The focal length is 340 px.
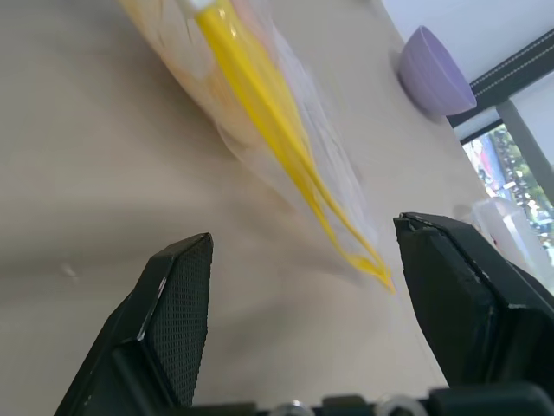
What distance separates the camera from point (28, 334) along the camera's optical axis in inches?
3.22

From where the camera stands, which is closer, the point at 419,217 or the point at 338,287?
the point at 419,217

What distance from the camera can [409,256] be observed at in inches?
3.55

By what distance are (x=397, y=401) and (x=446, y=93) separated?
1.342ft

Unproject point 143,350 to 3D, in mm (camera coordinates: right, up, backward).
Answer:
(-23, -25, -60)

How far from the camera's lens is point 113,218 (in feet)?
0.35

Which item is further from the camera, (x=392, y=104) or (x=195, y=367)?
(x=392, y=104)

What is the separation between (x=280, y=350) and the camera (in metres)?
0.13

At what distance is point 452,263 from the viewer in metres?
0.07

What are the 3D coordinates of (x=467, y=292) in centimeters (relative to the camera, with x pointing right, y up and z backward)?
(3.6, -1.6, -6.3)

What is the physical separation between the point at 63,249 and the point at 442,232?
0.10m

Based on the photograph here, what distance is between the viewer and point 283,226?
0.527 feet

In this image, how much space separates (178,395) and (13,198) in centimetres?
7.1

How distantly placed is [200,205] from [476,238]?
0.09 metres

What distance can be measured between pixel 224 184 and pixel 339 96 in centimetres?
16.0

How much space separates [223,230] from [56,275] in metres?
0.06

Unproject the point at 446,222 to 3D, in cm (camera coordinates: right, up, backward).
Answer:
(4.1, -0.3, -8.1)

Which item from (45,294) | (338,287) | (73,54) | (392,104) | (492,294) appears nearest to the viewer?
(492,294)

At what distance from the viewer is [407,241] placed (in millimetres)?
92

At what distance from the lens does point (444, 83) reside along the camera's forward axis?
37.9 centimetres

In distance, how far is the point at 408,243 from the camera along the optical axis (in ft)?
0.30

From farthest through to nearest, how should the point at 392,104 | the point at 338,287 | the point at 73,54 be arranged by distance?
1. the point at 392,104
2. the point at 338,287
3. the point at 73,54

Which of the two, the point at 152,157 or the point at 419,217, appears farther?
the point at 152,157
